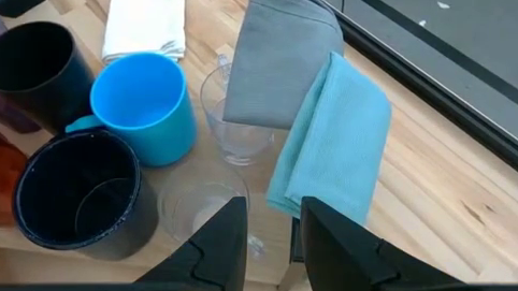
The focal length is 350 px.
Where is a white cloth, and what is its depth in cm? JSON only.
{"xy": [150, 3], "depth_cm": 56.3}
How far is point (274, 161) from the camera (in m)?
0.383
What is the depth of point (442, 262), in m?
0.373
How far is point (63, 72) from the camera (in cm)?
28.5
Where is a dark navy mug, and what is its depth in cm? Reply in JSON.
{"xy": [81, 193], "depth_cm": 35.6}
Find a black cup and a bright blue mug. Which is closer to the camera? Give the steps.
Black cup: pixel (27, 62), depth ≈ 31.9 cm
Bright blue mug: pixel (143, 105), depth ≈ 37.6 cm
Depths: 31.9 < 37.6
Closer: black cup
